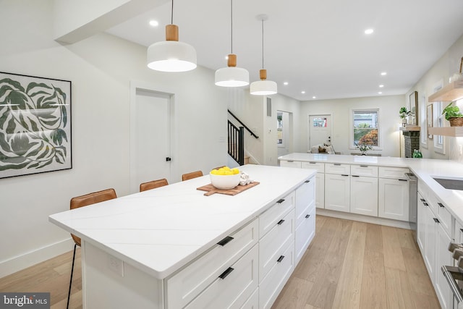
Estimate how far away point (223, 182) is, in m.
1.962
